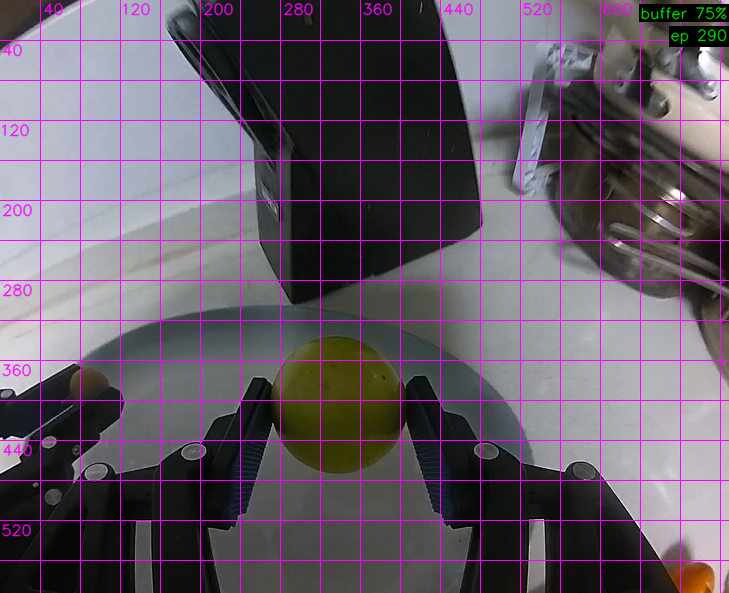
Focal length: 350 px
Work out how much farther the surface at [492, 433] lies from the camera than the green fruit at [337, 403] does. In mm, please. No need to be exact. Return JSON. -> {"value_mm": 62}
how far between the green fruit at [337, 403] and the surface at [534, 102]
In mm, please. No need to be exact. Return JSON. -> {"value_mm": 303}
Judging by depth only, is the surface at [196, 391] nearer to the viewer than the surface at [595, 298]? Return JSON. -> {"value": true}
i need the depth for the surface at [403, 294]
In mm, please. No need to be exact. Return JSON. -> {"value_mm": 250}
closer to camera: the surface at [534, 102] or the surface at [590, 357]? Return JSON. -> {"value": "surface at [590, 357]"}
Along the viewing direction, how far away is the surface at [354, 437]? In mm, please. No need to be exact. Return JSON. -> {"value_mm": 97}
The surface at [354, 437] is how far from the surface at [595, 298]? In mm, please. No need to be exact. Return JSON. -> {"value_mm": 247}
